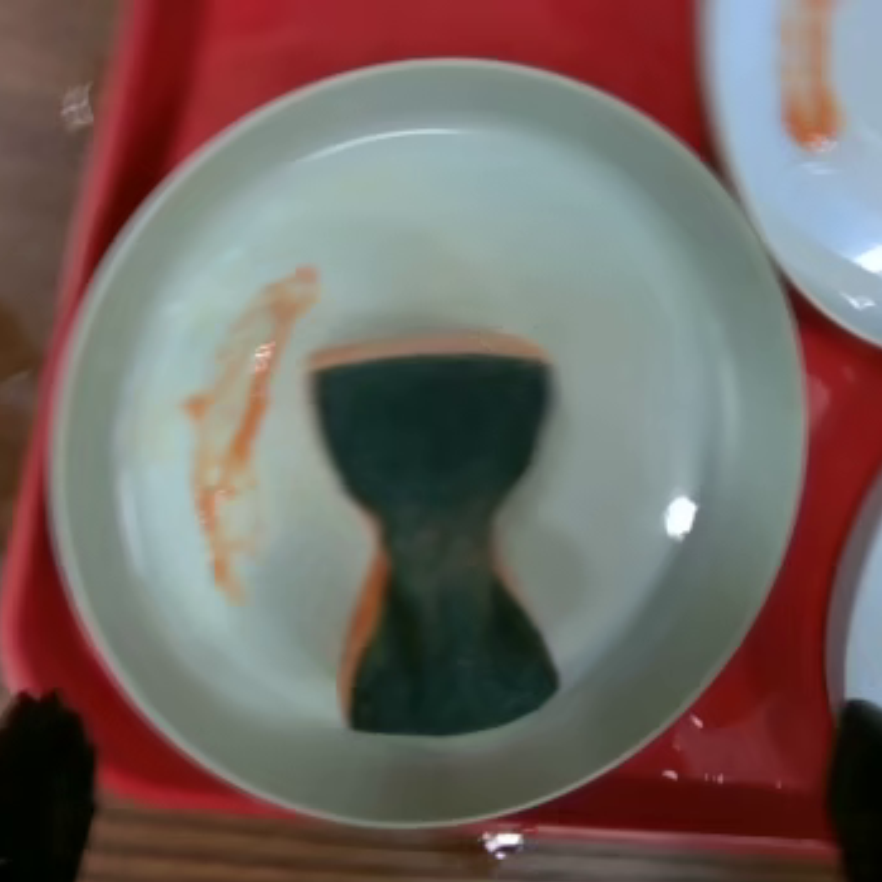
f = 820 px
> With respect to the gripper, is the red tray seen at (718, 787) located on the left or on the right?
(A) right
(B) left
A
> Gripper vs the red tray in the camera picture: move up or move down to point straight at it?
(A) up
(B) down
B
> What is the projected distance from the fingertips to the red tray along the approach direction?
(A) 34 centimeters
(B) 20 centimeters
(C) 12 centimeters
(D) 7 centimeters
C
